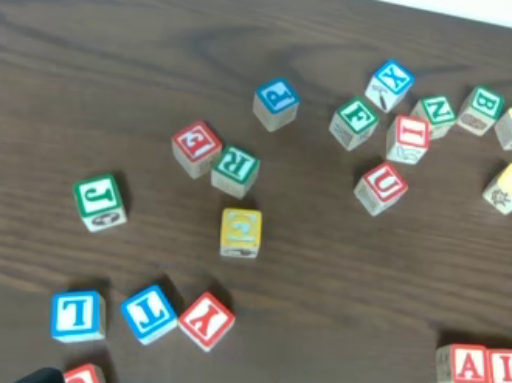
Question: A hand reaching in from which edge of the photo is less likely to knock the block at pixel (95, 191), left or right?
Answer: right

Question: If this photo were rotated a quarter turn anticlockwise, which part would the block at pixel (95, 191) end up in, top or bottom?
Answer: bottom

